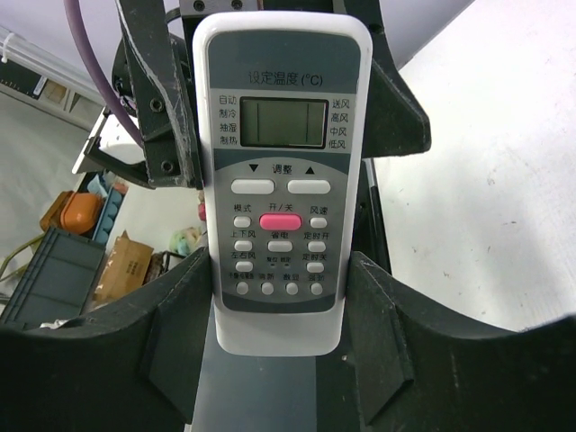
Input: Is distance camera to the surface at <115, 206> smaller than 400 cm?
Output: Yes
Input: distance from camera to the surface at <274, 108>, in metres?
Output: Approximately 0.11 m.
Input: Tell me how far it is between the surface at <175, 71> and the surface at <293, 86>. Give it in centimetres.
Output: Approximately 5 cm.
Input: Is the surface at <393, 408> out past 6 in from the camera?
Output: No
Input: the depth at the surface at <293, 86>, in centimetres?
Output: Looks like 10 cm.
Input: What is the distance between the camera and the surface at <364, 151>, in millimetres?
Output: Roughly 165 mm.
